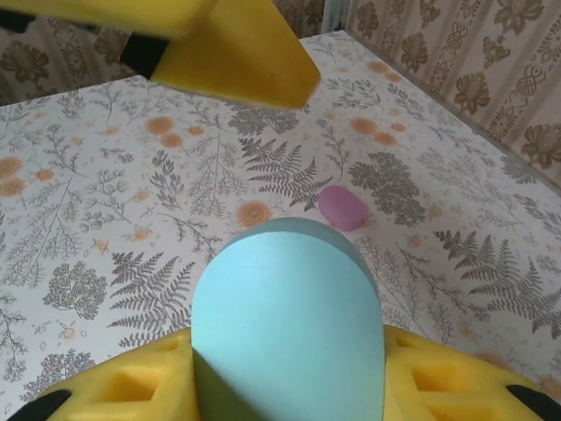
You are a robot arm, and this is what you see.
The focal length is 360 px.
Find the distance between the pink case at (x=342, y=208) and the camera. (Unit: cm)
41.9 cm
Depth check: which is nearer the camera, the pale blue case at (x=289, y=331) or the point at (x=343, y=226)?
the pale blue case at (x=289, y=331)
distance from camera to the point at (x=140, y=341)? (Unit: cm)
33.8 cm
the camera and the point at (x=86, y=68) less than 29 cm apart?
no
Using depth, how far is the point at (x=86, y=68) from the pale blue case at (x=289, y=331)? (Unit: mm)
714 mm
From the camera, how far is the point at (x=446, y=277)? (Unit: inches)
15.6 in
